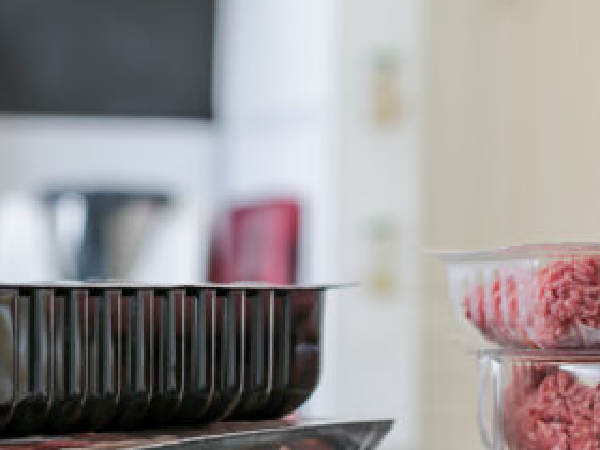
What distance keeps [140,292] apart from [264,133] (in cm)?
234

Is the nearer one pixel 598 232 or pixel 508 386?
pixel 508 386

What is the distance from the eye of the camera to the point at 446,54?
10.4 ft

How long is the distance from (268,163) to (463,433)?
78 cm

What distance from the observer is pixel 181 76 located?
3.12 meters

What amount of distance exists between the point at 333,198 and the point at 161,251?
0.36 metres

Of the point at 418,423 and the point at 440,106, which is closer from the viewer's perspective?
the point at 418,423

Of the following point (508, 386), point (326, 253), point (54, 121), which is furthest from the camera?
point (54, 121)

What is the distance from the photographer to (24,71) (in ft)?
10.0

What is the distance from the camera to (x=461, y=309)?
1.91ft

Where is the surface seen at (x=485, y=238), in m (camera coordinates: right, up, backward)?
(0.39, -0.03, -3.20)

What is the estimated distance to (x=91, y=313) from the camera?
48 centimetres

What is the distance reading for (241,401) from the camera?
538 millimetres

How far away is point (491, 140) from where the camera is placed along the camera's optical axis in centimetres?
320

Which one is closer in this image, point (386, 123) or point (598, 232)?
point (386, 123)

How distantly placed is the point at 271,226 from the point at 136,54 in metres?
0.64

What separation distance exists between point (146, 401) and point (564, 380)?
146 millimetres

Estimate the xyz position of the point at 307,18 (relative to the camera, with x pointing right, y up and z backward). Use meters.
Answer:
(0.01, 0.35, -2.61)

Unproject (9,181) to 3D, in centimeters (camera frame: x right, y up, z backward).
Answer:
(-57, 9, -303)

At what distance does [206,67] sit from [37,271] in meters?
0.68

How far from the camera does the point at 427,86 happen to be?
10.3 ft

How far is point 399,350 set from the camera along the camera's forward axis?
101 inches

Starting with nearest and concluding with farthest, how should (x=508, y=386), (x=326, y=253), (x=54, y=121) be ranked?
1. (x=508, y=386)
2. (x=326, y=253)
3. (x=54, y=121)
